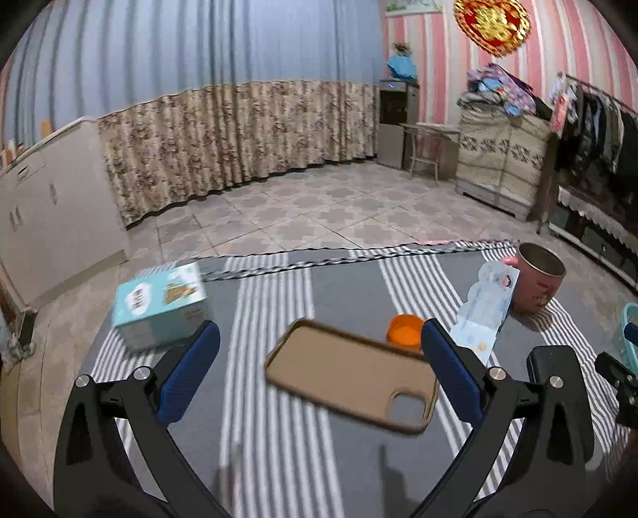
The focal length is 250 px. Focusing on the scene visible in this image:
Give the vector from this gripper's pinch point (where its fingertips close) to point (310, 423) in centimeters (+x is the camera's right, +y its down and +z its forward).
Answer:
(-0.6, 9.4, 2.4)

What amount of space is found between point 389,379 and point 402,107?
2.72 metres

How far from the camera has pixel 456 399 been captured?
6.5 centimetres

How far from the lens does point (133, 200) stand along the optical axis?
4.955 ft

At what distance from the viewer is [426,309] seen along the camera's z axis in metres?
0.25

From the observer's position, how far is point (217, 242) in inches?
51.75

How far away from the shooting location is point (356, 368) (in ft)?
0.64

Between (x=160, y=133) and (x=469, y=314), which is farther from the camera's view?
(x=160, y=133)

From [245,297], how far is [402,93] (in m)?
2.69

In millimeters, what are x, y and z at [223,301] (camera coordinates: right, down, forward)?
(-111, 55, 269)

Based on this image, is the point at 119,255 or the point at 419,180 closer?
the point at 119,255

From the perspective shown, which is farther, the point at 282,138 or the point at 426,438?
the point at 282,138

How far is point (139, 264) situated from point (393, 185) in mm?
2033

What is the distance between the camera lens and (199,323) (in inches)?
8.70

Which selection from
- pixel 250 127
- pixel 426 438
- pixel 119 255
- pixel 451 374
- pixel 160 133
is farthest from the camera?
pixel 250 127

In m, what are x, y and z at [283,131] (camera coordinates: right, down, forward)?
(-0.333, -1.155, 2.108)

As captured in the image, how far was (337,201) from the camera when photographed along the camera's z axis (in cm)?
175.1

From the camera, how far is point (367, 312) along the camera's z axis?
0.25m

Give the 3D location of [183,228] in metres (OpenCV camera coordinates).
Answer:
(-0.911, -0.168, 1.478)

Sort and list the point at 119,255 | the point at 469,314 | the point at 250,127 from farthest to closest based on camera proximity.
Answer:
the point at 250,127 > the point at 119,255 > the point at 469,314

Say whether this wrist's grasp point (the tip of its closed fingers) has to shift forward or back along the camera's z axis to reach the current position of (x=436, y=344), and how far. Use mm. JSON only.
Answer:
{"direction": "back", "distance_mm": 44}

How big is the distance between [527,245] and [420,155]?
2.47m

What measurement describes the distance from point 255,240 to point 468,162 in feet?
5.88

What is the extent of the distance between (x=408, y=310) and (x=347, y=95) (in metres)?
2.65

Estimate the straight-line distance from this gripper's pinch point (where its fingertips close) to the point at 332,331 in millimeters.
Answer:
103

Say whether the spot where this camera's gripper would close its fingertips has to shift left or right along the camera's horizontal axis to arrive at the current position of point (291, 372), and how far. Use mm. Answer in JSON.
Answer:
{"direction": "left", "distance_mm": 23}

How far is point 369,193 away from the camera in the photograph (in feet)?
6.13
